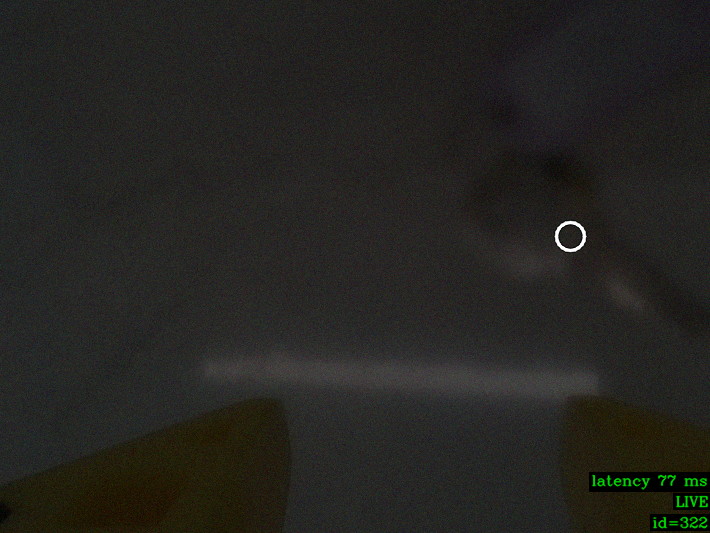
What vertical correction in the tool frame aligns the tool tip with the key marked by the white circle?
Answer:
7 mm up
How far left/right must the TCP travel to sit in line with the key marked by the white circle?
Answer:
29 mm to the right
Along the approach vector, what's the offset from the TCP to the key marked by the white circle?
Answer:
about 43 mm
